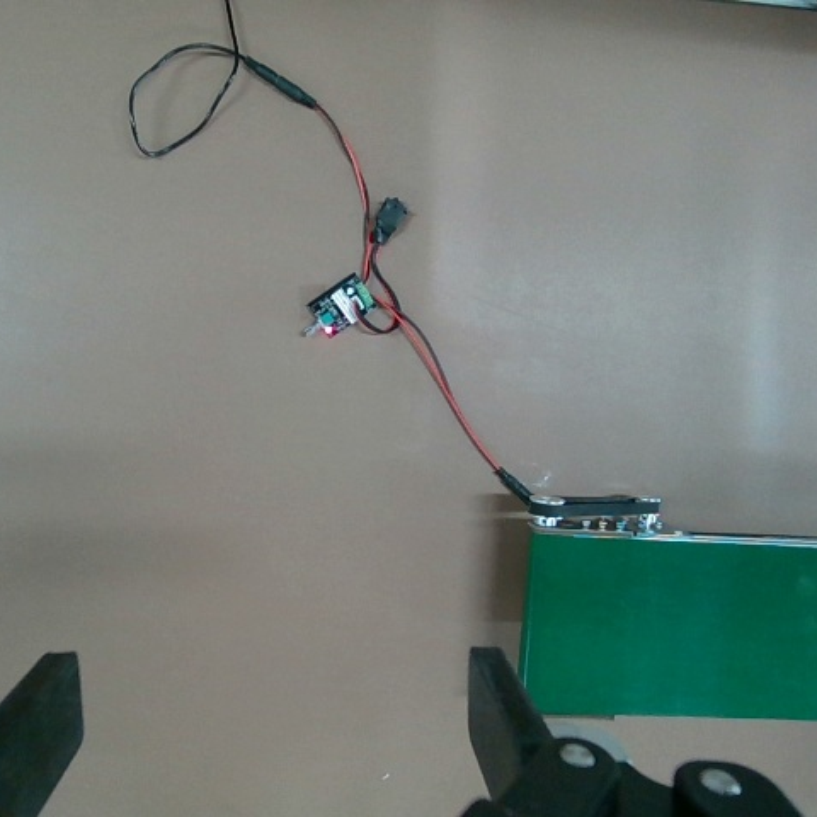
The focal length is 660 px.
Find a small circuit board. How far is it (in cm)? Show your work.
Position in the image: (336, 310)
Edge pixels: (305, 330), (367, 289)
Span in pixels = √((367 − 305)² + (330 − 289)²) = 74 px
True span ≈ 6.3 cm
Distance from the camera = focal length × true span / span in pixels = 660 × 6.3 / 74 = 56.2 cm
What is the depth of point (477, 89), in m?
0.559
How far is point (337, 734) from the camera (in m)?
0.601
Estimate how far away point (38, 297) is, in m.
0.557
